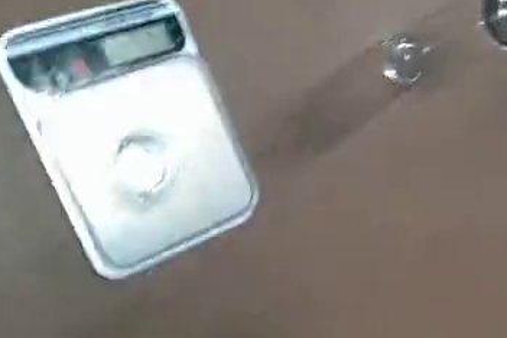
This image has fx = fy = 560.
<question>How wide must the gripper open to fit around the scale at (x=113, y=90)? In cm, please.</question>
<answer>14.9 cm</answer>
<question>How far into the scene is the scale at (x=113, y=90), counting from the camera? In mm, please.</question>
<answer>437 mm</answer>
